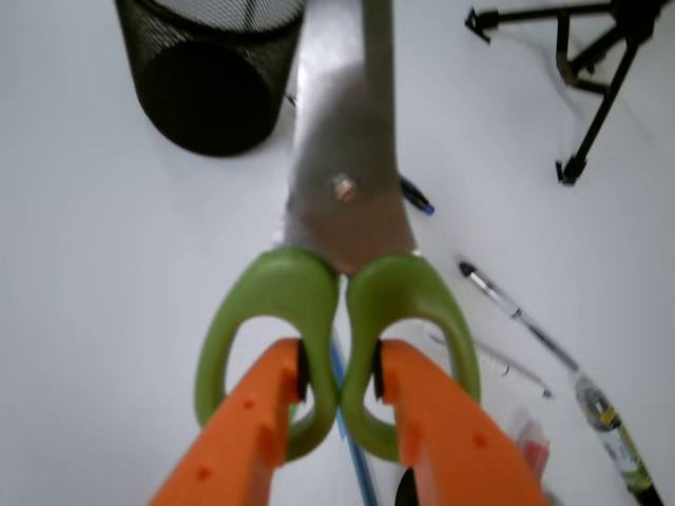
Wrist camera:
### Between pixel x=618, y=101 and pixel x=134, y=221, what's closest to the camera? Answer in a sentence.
Checking pixel x=618, y=101 against pixel x=134, y=221, the one with less depth is pixel x=134, y=221.

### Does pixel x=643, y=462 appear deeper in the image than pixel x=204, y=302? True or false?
True

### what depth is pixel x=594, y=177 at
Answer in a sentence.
From the look of it, pixel x=594, y=177 is 387 millimeters from the camera.

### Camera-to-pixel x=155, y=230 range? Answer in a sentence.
Measured from the camera, pixel x=155, y=230 is 212 millimeters away.

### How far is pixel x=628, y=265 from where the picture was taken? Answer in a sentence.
The distance from the camera to pixel x=628, y=265 is 374 millimeters.

